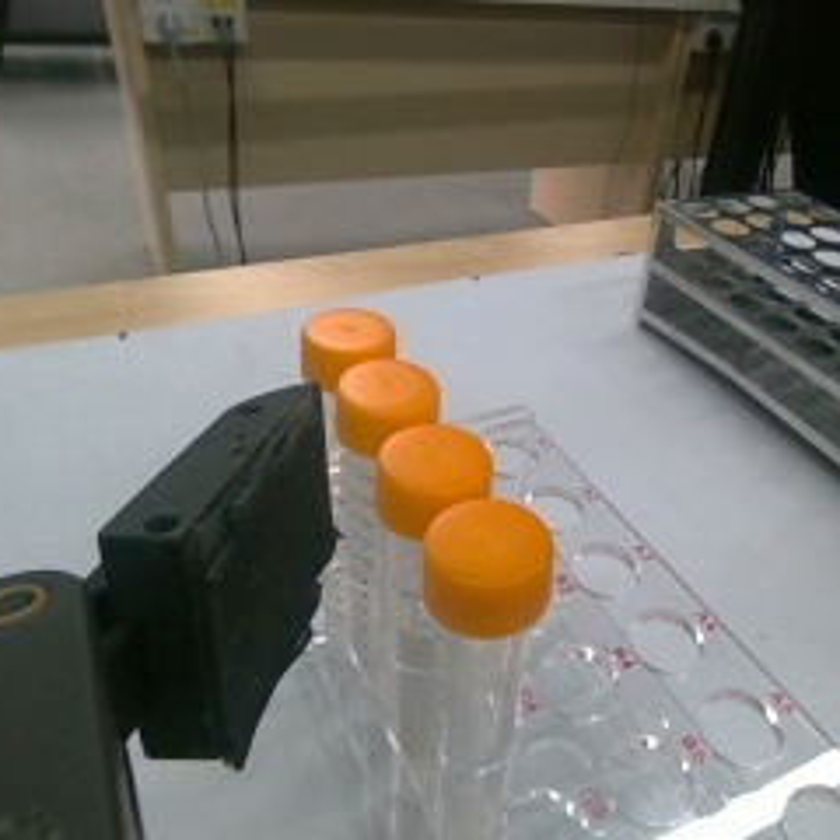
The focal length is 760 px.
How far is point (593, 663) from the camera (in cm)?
16.5
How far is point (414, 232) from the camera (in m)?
2.217
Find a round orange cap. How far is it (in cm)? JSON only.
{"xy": [383, 390], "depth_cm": 14.9}
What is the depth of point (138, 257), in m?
1.960
